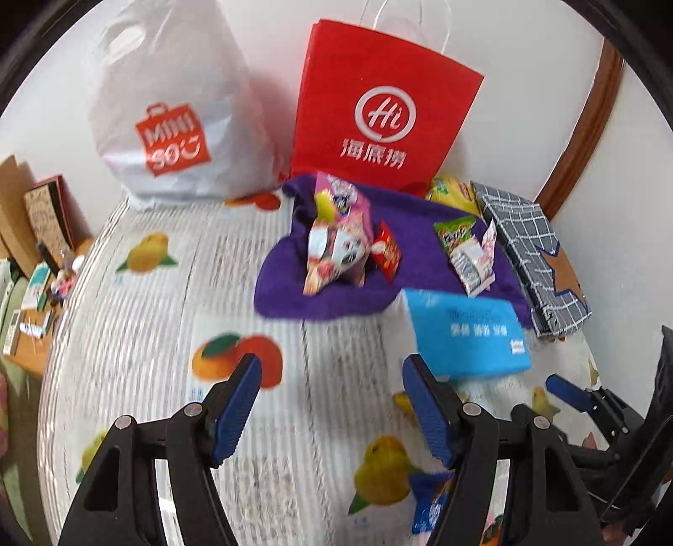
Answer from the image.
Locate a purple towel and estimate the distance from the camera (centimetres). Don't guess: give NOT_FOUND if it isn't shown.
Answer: x=420, y=234, 37.7 centimetres
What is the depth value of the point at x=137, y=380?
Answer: That's 17.5 centimetres.
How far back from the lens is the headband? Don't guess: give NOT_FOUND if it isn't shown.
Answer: NOT_FOUND
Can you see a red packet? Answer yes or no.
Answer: yes
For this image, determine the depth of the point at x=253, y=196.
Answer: Roughly 35.7 centimetres from the viewpoint.
